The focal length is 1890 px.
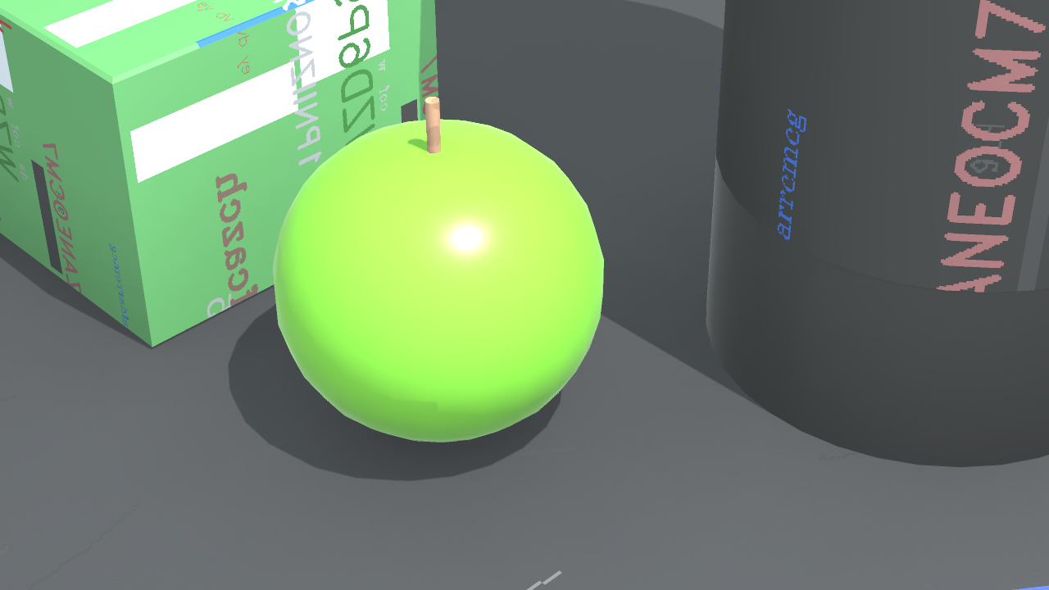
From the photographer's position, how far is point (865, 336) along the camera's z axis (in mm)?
339

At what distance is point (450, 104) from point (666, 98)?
5.3 cm

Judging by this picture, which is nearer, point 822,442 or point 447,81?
point 822,442

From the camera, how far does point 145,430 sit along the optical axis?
0.361 metres

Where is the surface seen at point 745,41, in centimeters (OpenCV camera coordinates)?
(3.9, -4.5, 33.3)

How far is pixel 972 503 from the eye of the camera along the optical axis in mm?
343

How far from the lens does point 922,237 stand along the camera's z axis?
32.3 cm

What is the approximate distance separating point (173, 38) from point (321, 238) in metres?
0.056

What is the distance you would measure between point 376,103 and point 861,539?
0.450 ft

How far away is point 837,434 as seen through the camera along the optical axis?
354 millimetres

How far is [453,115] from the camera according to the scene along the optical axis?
1.492ft

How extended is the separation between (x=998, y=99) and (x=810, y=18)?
0.110 ft

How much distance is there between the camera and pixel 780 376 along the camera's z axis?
357mm

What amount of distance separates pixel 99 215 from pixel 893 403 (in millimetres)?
157

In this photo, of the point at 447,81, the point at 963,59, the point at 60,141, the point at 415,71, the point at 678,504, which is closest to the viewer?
the point at 963,59

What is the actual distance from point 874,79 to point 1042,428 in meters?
0.081

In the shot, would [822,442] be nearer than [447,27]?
Yes

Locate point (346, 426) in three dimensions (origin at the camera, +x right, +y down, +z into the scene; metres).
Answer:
(-0.034, 0.025, 0.361)

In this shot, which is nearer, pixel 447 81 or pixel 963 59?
pixel 963 59

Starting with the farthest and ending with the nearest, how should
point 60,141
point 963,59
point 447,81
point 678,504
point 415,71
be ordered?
point 447,81, point 415,71, point 60,141, point 678,504, point 963,59

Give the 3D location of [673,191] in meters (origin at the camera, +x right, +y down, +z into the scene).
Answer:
(0.034, -0.023, 0.427)

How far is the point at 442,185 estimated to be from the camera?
0.328 metres

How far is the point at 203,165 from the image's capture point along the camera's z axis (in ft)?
1.211
